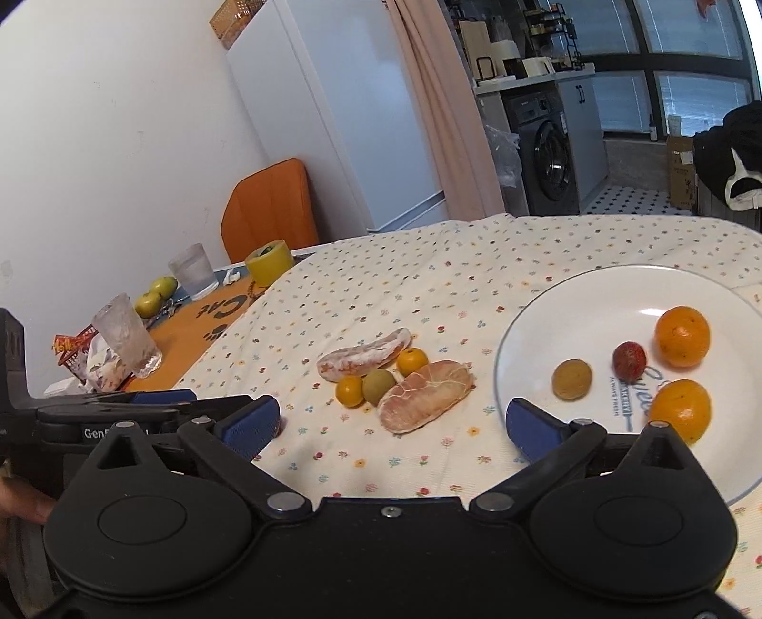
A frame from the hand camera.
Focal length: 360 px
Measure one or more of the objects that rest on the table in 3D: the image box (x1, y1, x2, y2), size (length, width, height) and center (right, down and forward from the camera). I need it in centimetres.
- peeled pomelo segment: [378, 360, 473, 434]; [7.0, 2.8, 1.9]; [3.2, 6.3, 24.4] cm

